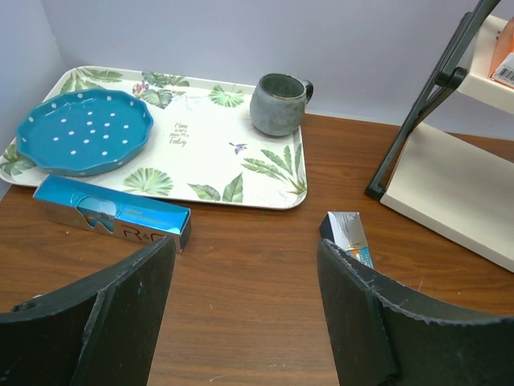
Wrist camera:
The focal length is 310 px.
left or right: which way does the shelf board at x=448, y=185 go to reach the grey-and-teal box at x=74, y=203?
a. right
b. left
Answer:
b. left
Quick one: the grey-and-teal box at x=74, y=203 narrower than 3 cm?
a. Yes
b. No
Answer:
b. No
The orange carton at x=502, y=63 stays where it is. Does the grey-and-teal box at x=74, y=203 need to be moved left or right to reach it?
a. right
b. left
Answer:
a. right
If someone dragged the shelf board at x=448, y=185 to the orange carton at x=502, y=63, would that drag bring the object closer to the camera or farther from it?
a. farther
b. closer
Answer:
b. closer
